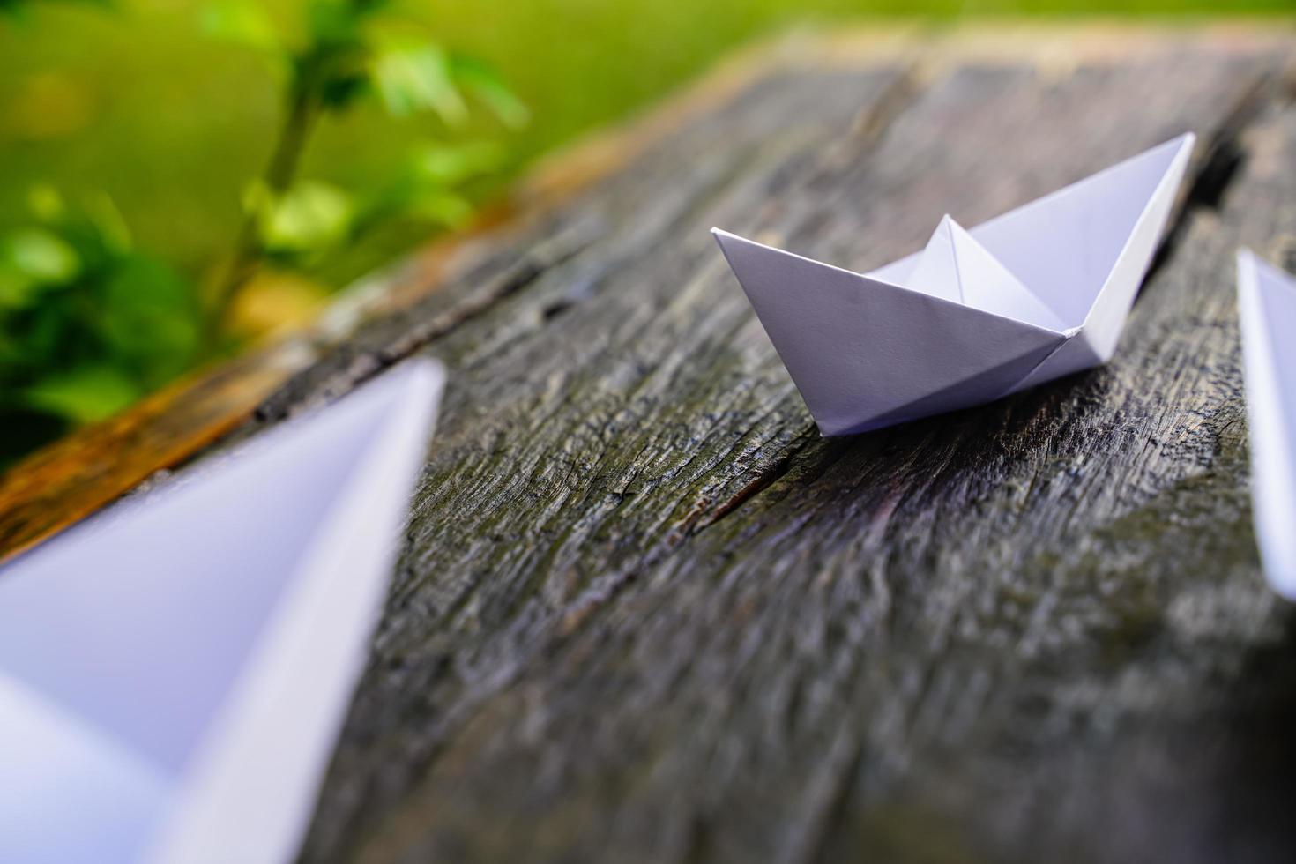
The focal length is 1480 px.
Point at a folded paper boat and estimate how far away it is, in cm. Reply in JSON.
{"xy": [964, 301], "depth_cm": 35.7}
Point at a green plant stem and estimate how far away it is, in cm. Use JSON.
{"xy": [276, 187], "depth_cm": 64.3}
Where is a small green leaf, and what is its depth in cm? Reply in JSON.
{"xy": [83, 392], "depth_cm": 55.4}
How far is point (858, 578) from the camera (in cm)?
31.8
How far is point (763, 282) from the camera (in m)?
0.34
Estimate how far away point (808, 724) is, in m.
0.29
